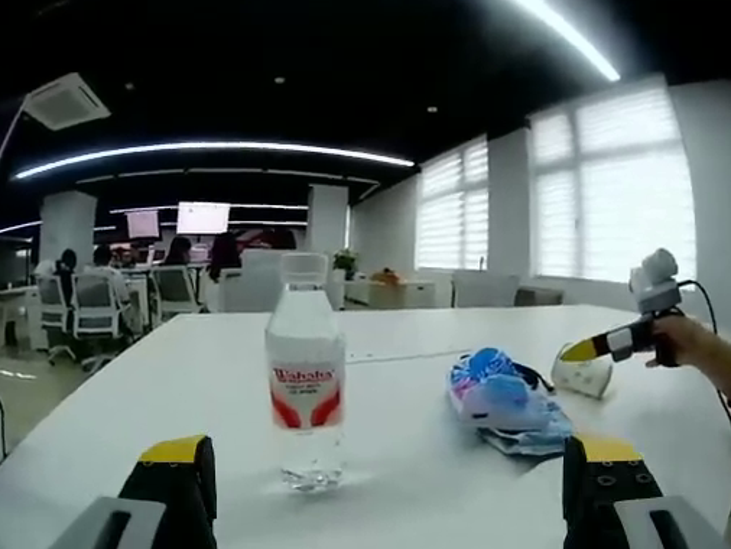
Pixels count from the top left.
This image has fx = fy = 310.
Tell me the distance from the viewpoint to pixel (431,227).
I'd estimate 187.5in.
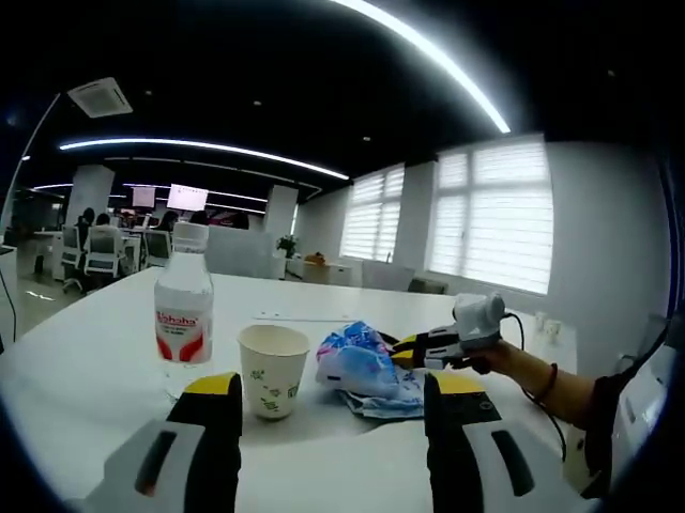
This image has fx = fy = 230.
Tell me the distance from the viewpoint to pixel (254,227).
I'd estimate 223.2in.
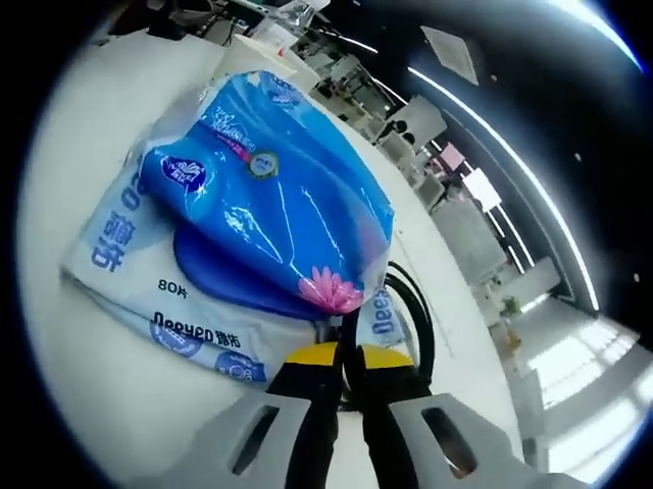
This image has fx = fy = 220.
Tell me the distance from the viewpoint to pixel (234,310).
I'd estimate 3.6in.
